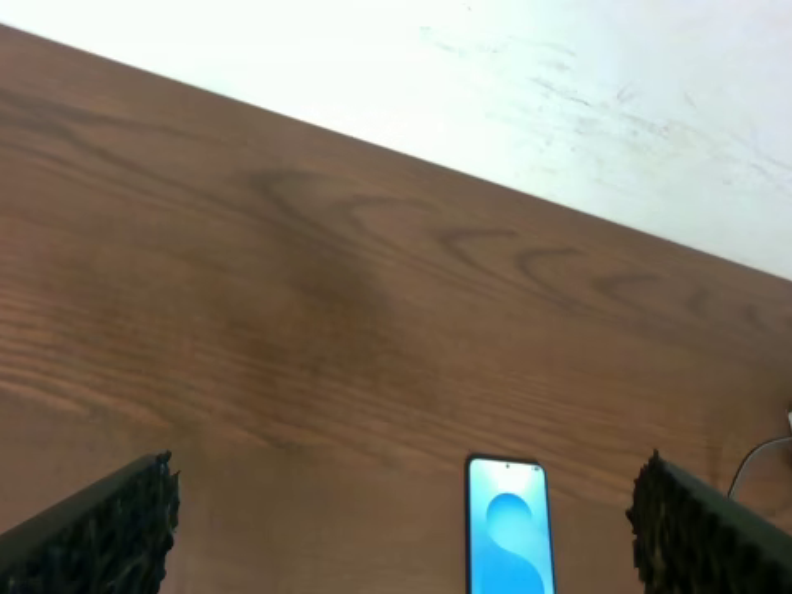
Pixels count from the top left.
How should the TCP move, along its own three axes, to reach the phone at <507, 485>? right: 83 mm, down: 273 mm and forward: 269 mm
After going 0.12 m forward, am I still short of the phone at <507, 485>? yes
